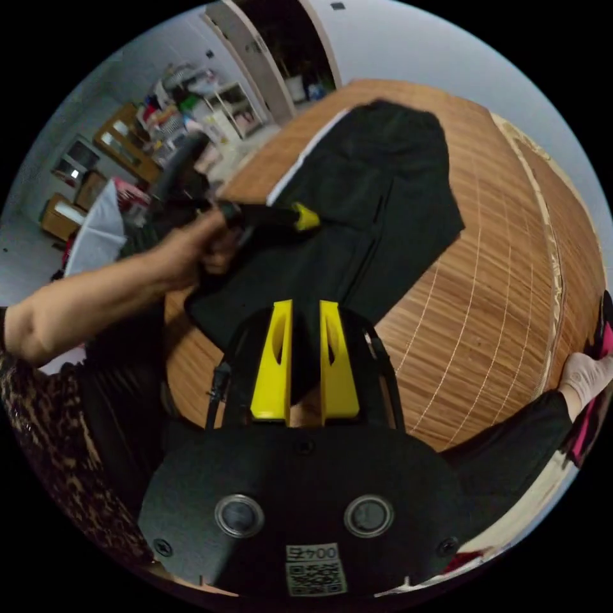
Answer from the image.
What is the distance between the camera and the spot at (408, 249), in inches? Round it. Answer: 9 in
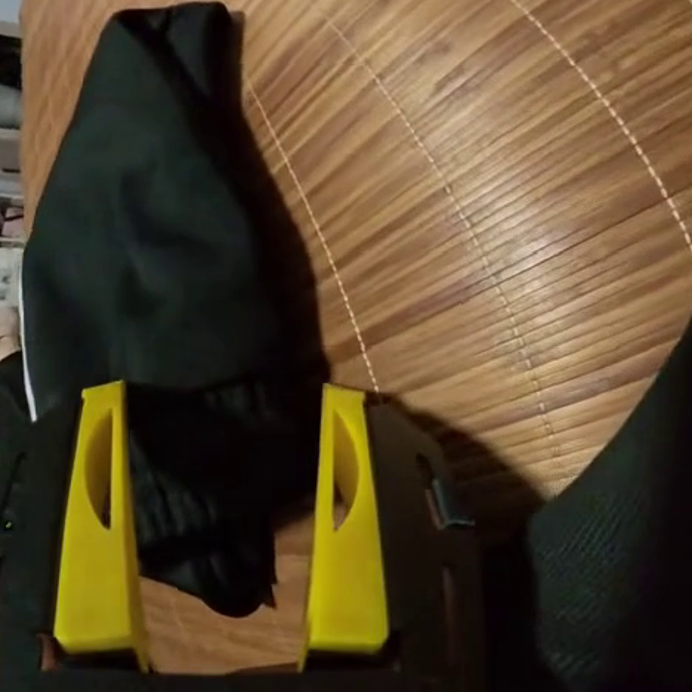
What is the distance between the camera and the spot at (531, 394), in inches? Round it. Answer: 6 in
